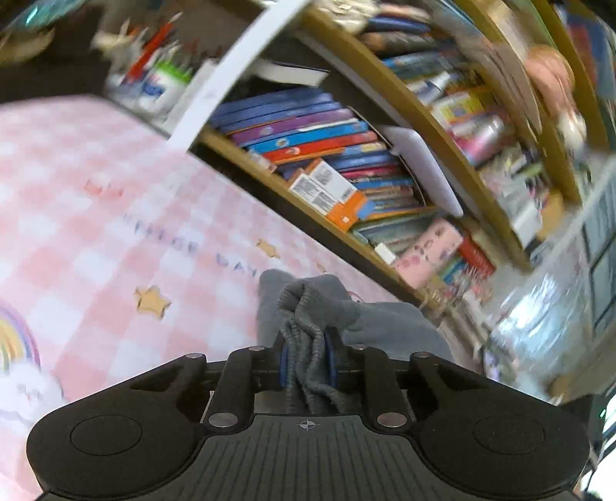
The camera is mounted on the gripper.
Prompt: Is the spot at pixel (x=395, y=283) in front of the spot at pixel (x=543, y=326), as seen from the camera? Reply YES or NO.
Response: YES

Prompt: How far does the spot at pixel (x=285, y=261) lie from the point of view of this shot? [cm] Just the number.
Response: 35.4

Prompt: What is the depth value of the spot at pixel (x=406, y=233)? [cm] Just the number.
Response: 65.1

